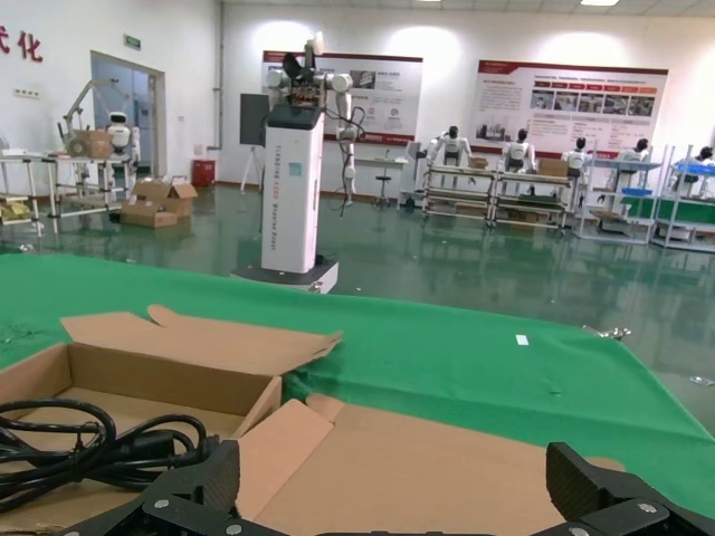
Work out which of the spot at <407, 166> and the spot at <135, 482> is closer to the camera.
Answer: the spot at <135, 482>
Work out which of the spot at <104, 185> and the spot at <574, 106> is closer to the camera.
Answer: the spot at <104, 185>
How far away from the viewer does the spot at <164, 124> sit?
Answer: about 6.17 meters
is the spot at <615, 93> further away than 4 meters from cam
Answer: yes
